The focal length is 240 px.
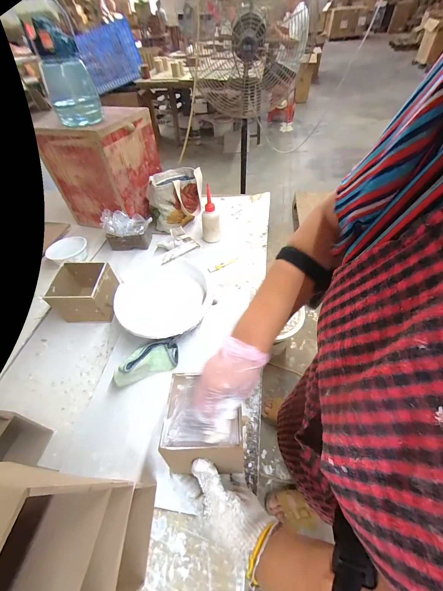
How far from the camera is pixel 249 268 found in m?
0.69

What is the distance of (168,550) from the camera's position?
13.55 inches

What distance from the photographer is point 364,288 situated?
0.19 m

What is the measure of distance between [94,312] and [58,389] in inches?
6.94

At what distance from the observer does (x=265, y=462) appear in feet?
3.16

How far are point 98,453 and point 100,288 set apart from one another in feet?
1.09

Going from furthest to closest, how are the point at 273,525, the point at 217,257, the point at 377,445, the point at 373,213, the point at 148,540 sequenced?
1. the point at 217,257
2. the point at 148,540
3. the point at 273,525
4. the point at 373,213
5. the point at 377,445

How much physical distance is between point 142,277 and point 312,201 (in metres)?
1.58

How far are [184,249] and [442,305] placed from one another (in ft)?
1.77

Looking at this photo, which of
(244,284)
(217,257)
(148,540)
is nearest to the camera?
(148,540)

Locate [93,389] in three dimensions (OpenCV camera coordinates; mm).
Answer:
(-271, 198, 502)

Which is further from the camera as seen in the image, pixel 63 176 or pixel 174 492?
pixel 63 176

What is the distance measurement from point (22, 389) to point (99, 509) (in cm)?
42.7

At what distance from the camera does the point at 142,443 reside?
43.0 centimetres

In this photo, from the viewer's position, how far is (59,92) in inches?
23.58

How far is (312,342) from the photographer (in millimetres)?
1276

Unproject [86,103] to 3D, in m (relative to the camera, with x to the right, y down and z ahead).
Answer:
(-0.345, -0.492, 0.610)

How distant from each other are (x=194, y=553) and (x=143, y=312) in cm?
39.7

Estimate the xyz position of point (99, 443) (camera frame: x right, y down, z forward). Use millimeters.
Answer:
(-223, 271, 436)

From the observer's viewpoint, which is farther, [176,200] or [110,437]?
[176,200]

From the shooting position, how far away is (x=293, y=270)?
30.6 centimetres

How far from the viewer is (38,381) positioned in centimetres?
51.0

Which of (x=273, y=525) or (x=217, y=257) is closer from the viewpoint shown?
(x=273, y=525)
